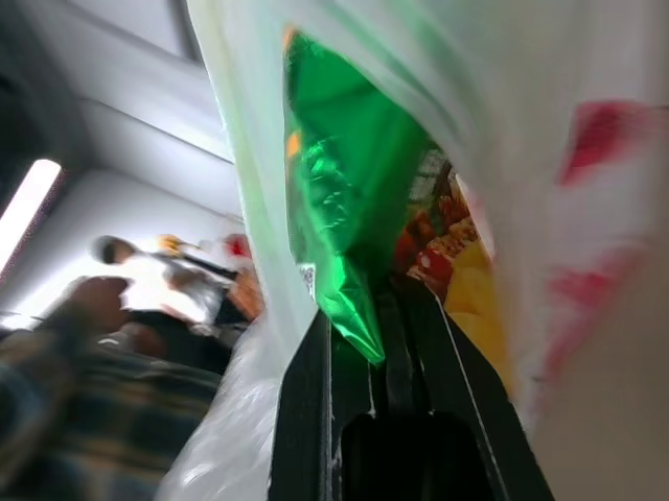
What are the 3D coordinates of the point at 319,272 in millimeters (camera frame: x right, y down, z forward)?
(-2, 4, 71)

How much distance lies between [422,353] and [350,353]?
0.45 inches

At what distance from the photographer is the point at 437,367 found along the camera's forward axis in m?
0.063

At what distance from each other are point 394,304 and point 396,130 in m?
0.030

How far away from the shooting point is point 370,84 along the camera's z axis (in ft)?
0.226

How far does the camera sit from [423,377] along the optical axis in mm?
62

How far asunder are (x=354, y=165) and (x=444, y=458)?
47 mm

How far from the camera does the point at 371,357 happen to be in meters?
0.065

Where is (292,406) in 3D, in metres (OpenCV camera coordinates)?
(-0.005, 0.023, 0.061)

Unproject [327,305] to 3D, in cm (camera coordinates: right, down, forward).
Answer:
(0.0, 0.9, 6.8)

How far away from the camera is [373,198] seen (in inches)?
2.78

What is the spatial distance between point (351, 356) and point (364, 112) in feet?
0.133

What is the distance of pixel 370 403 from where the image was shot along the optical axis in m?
0.060

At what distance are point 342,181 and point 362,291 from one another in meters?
0.019

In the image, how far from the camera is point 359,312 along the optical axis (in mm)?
66

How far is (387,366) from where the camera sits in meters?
0.064

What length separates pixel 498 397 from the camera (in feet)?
0.202
